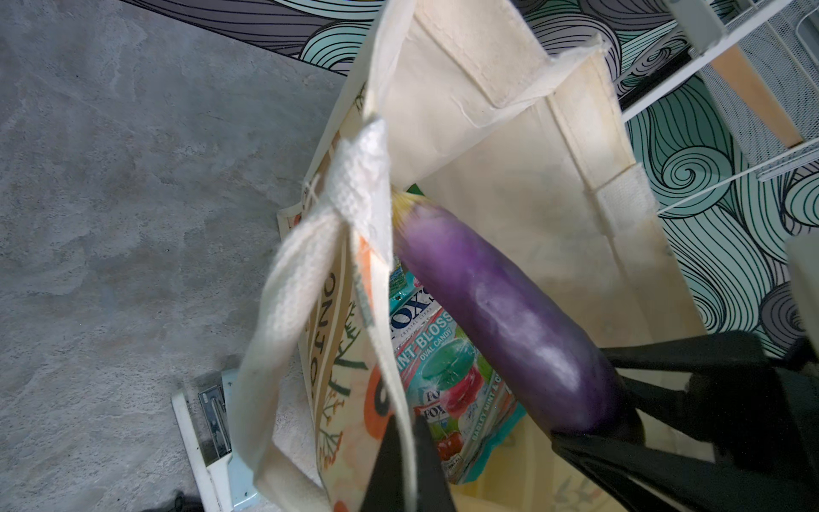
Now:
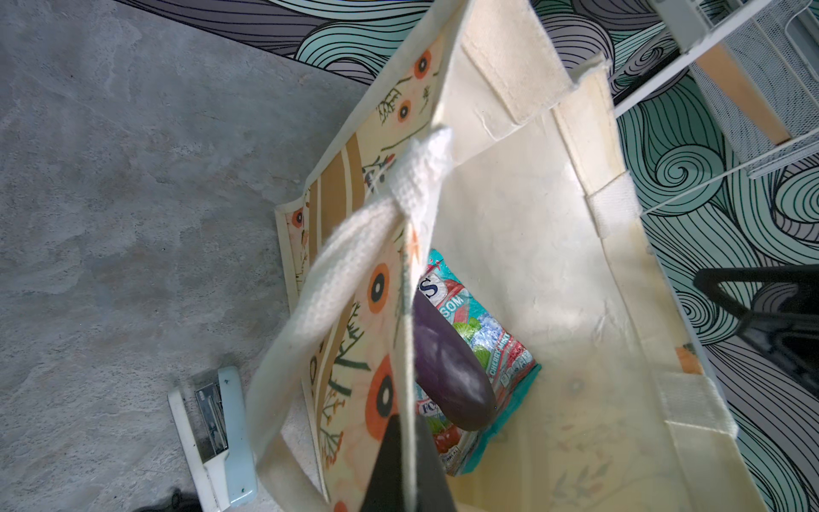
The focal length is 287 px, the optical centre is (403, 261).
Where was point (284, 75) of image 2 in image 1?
[288, 75]
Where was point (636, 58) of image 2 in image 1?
[643, 59]
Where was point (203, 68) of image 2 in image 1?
[208, 68]
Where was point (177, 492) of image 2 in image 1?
[180, 495]
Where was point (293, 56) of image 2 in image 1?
[298, 57]
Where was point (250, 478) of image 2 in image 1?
[253, 481]
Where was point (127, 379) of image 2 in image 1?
[131, 380]
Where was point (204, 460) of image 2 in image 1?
[207, 462]
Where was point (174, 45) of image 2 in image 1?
[179, 45]
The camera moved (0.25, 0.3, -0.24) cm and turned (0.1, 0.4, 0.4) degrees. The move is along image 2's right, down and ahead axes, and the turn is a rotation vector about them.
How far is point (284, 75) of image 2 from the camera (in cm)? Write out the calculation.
Match in image 1: (288, 75)
Lens distortion: small, but non-square pixels can throw off triangulation
Estimated depth: about 43.9 cm
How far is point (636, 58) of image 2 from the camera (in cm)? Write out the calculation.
Match in image 1: (643, 59)
Lens distortion: small, but non-square pixels can throw off triangulation
Estimated depth: about 64.1 cm
